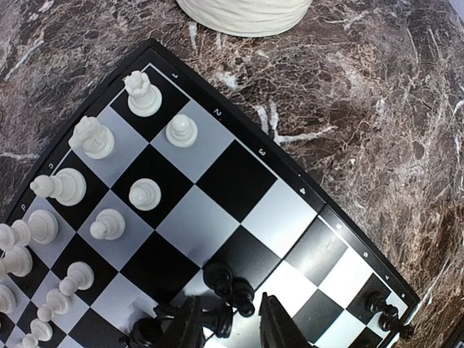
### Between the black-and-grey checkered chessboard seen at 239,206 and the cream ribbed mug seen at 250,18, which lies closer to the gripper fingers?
black-and-grey checkered chessboard

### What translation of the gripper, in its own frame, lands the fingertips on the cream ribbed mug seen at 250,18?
right: 12 mm, up: 120 mm, forward: 90 mm

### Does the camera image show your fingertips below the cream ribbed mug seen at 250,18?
yes

